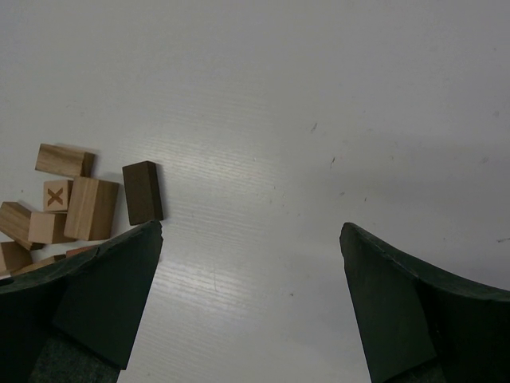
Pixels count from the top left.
Operator: Suppose the image is mirrored across its horizontal midline. Is the X-marked cube near [57, 191] then right or left of centre?
Robot: left
Operator: With left and right reversed by mistake, which of the X-marked cube near [57, 191] or the dark brown block near [140, 175] would be picked as 'the one on the right'?
Robot: the X-marked cube
Operator: Which vertical rule-of-thirds line is the dark brown block near [140, 175] farther from: right or left?
Robot: right
